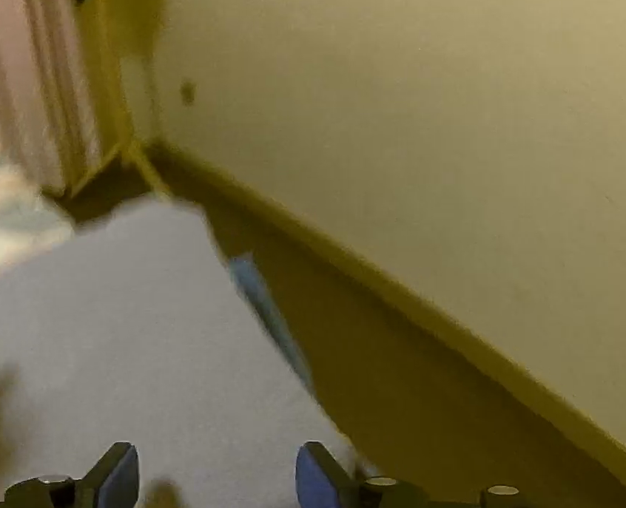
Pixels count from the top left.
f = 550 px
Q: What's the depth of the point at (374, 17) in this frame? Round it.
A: about 1.2 m
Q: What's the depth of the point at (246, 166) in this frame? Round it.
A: about 1.9 m
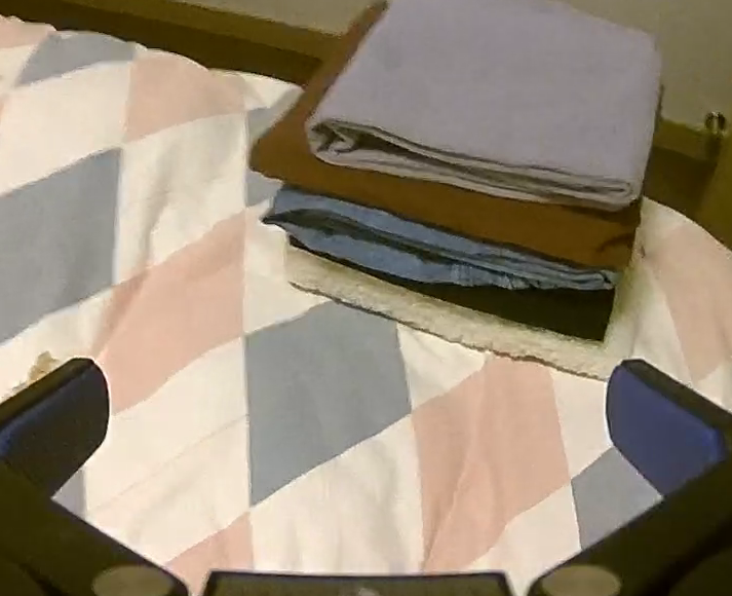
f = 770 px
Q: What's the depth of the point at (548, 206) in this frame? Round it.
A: about 0.5 m
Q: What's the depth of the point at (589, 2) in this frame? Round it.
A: about 1.4 m
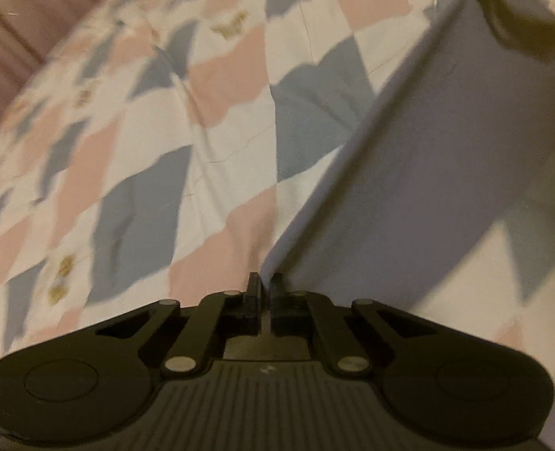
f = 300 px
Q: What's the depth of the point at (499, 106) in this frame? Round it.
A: about 0.2 m
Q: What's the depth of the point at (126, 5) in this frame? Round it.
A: about 0.5 m
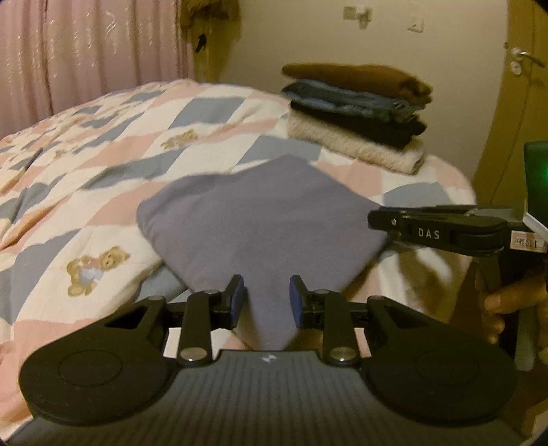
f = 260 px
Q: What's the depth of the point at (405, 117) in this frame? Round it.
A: about 0.4 m
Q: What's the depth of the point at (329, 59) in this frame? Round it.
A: about 1.4 m
